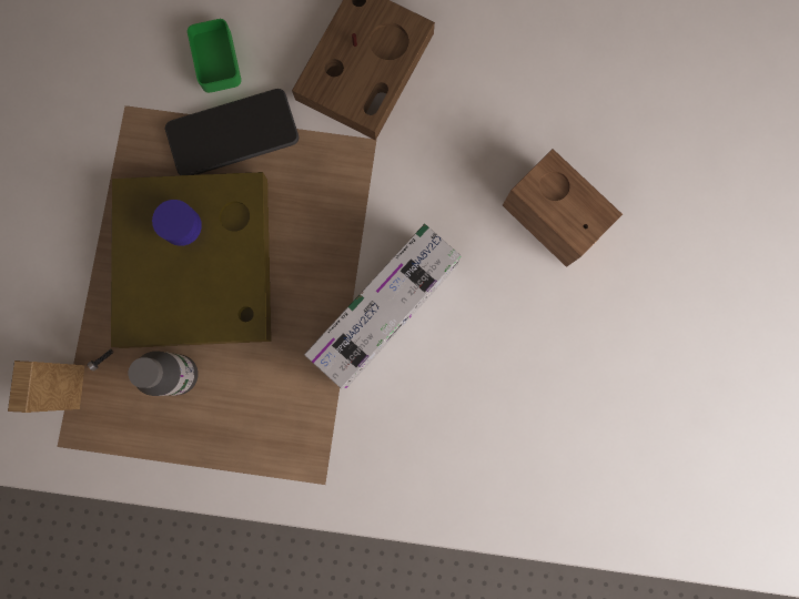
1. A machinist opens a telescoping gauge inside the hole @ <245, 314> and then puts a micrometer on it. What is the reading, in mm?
18 mm
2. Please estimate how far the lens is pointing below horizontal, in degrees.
83°
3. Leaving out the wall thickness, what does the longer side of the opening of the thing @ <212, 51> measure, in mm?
75 mm
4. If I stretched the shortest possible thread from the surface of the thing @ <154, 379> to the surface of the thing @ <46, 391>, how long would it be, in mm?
84 mm
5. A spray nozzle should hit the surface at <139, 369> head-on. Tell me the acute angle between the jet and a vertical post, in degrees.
0°
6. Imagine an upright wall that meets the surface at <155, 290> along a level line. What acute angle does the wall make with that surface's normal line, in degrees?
0°
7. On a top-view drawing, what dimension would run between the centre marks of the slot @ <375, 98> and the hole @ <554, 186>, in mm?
229 mm
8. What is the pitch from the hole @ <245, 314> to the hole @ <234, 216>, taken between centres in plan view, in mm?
113 mm
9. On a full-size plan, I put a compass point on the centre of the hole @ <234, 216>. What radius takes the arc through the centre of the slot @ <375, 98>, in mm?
214 mm
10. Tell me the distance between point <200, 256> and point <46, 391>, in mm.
210 mm
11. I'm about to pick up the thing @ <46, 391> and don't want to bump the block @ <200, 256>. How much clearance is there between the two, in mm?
45 mm
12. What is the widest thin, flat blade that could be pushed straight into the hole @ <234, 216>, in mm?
35 mm
